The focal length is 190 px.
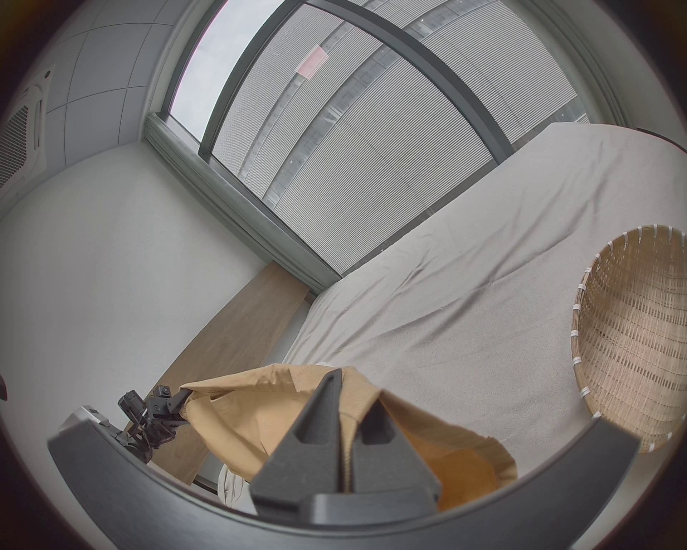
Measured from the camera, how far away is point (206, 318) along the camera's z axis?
3.113 ft

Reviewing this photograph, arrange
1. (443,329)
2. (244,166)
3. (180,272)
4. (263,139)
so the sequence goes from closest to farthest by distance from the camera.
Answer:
1. (443,329)
2. (180,272)
3. (263,139)
4. (244,166)

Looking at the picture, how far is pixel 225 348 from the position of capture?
88.9cm

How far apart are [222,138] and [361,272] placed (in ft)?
5.11

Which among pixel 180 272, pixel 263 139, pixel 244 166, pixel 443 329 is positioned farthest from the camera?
pixel 244 166

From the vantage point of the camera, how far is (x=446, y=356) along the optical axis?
0.32 m

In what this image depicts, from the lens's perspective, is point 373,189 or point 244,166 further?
point 244,166

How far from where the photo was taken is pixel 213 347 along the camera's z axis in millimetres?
850

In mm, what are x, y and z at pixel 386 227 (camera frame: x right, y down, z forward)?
(286, -313, 1177)

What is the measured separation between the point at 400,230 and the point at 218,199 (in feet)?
4.50

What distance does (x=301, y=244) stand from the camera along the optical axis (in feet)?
4.49

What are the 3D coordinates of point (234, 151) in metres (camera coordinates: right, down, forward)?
(-0.866, -0.984, 1.175)

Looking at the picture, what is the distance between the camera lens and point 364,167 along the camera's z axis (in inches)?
40.30

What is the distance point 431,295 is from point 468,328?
173 millimetres

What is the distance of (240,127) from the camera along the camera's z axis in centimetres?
105.1

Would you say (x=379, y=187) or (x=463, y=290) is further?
(x=379, y=187)

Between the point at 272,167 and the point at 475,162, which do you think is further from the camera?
the point at 272,167

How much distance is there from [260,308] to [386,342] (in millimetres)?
946

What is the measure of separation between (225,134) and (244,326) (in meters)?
1.48

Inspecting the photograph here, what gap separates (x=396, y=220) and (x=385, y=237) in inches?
5.41

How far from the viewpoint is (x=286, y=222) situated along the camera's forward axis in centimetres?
138.9

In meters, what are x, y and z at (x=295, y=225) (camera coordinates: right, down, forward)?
(-0.369, -0.385, 1.379)

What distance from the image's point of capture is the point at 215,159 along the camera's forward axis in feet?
4.06
